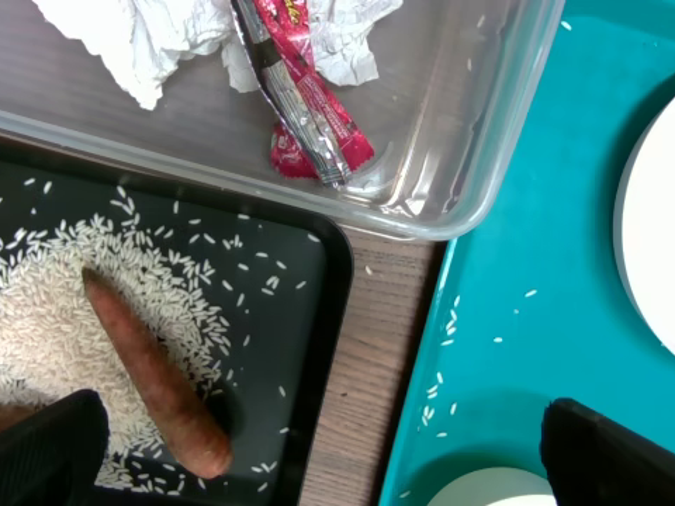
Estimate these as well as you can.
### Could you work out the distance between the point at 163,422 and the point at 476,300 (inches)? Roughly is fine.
7 inches.

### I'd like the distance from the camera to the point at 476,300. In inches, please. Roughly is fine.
10 inches.

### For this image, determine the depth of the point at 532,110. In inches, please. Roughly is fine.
10 inches.

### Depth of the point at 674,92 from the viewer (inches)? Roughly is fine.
10 inches.

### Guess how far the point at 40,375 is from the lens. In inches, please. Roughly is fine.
10 inches.

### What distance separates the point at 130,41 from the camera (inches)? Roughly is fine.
9 inches.

